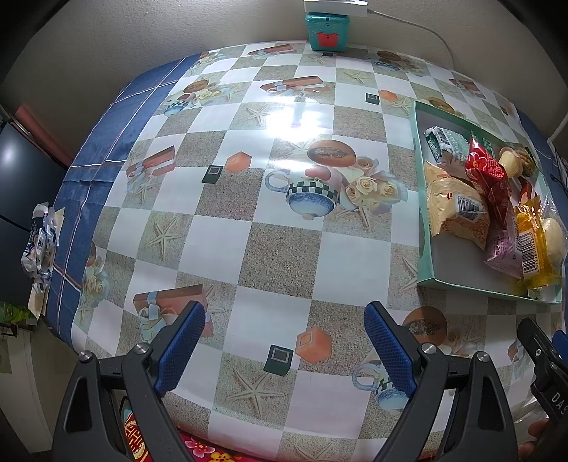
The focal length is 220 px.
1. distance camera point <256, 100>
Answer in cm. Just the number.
25.9
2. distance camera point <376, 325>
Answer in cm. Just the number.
9.2
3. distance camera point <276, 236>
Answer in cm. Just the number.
19.6
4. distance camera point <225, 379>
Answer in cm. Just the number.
15.9
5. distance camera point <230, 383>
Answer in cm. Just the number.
15.8
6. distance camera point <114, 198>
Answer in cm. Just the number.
24.3
